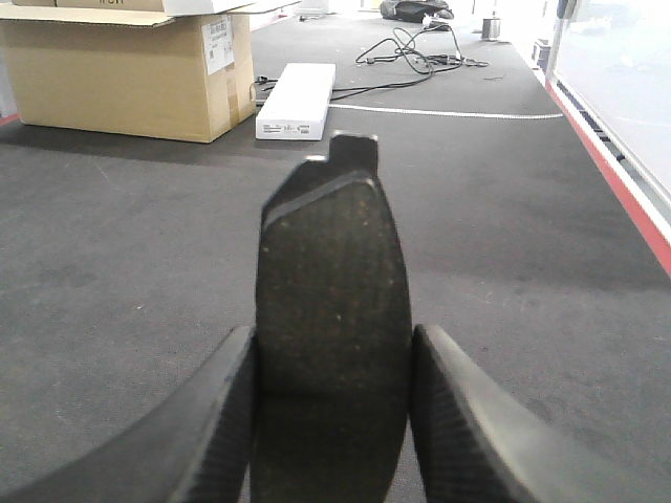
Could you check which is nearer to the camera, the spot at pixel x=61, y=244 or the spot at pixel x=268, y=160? spot at pixel x=61, y=244
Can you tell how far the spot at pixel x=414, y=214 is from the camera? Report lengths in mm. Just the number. 785
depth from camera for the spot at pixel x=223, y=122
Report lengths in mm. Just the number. 1088
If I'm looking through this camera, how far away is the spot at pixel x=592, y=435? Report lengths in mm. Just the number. 427
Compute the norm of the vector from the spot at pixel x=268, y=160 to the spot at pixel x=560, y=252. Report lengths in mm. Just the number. 536
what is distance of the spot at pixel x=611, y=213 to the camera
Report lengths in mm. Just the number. 787
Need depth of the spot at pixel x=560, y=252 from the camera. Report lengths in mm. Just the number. 688
